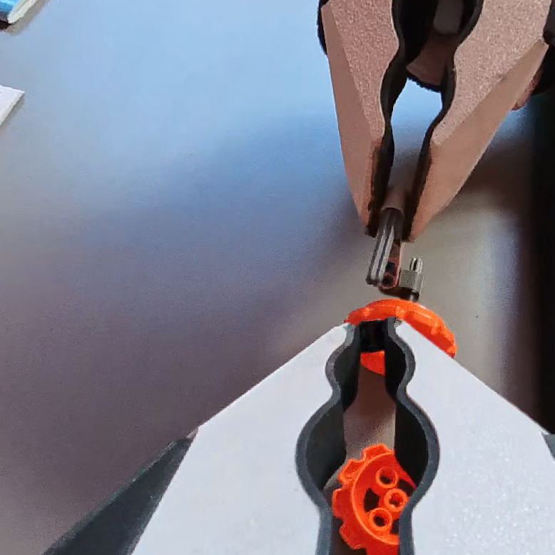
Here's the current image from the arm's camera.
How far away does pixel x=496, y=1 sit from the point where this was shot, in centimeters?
17
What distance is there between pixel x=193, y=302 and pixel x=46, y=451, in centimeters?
7
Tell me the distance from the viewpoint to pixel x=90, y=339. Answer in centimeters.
22
